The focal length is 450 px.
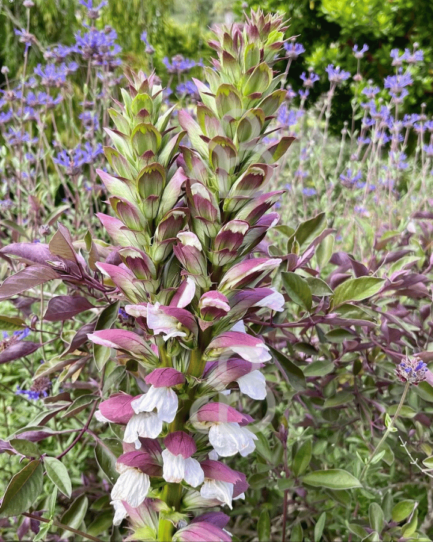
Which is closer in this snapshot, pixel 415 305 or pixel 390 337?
pixel 390 337

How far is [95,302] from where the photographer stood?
0.89 m

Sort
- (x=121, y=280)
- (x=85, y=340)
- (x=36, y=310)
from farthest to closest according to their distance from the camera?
(x=36, y=310), (x=85, y=340), (x=121, y=280)

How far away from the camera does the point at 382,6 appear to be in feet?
12.4

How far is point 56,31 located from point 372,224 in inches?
161

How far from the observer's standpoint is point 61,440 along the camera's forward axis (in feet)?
3.50

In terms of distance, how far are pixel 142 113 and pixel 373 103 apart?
1822mm

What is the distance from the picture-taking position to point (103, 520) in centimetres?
71

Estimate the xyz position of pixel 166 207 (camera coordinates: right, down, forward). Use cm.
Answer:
(-5, -6, 42)

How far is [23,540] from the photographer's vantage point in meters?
0.80

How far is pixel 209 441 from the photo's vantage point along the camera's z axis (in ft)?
1.50

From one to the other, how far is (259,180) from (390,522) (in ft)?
2.18

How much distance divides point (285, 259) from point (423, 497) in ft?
2.52

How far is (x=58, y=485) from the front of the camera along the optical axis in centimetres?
53

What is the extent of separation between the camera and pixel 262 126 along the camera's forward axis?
41cm

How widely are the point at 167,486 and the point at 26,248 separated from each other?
33cm

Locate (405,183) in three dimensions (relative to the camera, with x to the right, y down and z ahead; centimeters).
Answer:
(194, -90, 467)

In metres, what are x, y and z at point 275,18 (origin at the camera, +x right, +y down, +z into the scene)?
(0.06, -0.25, 0.46)

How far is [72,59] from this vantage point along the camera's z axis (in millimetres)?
4477

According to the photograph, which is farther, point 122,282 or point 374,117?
point 374,117

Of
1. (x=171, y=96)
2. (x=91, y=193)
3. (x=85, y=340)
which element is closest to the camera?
(x=85, y=340)

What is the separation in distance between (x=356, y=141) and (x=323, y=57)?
5.88 feet

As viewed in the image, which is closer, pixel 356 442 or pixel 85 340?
pixel 85 340
